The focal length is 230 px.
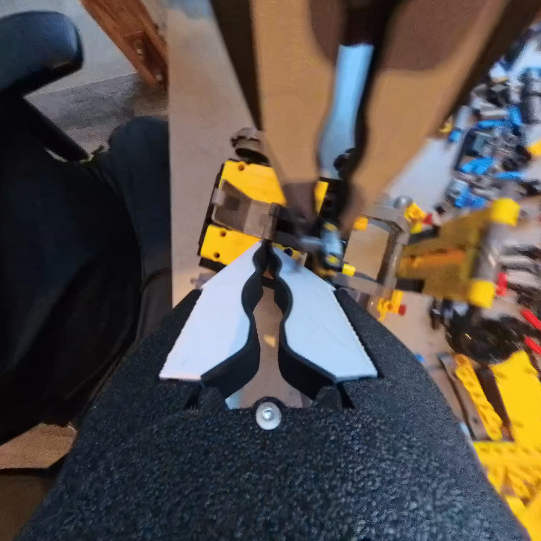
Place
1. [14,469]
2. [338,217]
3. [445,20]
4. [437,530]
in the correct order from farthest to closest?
[14,469] → [338,217] → [445,20] → [437,530]

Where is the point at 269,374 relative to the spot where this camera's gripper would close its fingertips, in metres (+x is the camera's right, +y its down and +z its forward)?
(0.000, 0.101, 0.035)

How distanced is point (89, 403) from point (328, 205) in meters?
0.387

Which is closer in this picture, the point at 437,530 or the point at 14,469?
the point at 437,530

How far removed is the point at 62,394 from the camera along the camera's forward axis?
0.876 feet

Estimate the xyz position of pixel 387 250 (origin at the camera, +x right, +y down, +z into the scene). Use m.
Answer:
(0.077, -0.013, 0.150)

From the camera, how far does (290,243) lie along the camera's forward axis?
13.4cm

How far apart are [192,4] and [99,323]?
1.098 feet

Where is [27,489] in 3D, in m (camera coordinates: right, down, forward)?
(-0.285, 0.257, 0.266)

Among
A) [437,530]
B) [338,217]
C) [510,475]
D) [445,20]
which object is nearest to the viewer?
[437,530]

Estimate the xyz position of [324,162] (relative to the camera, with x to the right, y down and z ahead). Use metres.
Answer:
(0.044, -0.088, 0.185)

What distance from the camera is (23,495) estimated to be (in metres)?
0.267

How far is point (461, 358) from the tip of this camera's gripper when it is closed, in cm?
15.5

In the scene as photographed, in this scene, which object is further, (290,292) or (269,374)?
(269,374)

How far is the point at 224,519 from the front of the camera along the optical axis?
1.50 inches

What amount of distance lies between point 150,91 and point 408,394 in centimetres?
135.0

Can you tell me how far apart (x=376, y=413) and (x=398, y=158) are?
8.6 centimetres

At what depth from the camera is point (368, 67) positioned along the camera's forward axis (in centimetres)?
7.5

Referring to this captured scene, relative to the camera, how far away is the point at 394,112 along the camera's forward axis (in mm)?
76

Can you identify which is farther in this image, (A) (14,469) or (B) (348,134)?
(A) (14,469)

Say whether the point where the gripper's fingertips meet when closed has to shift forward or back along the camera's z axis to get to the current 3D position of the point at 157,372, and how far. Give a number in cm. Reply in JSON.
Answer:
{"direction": "back", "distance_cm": 8.8}

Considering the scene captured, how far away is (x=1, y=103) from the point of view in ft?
0.991

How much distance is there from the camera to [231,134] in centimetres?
20.0

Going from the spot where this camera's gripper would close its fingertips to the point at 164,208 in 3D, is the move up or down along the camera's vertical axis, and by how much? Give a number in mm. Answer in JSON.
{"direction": "up", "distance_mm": 70}

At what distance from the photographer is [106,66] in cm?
103.9

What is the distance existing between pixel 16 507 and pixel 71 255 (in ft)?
1.022

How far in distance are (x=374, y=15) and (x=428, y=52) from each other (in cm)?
4.0
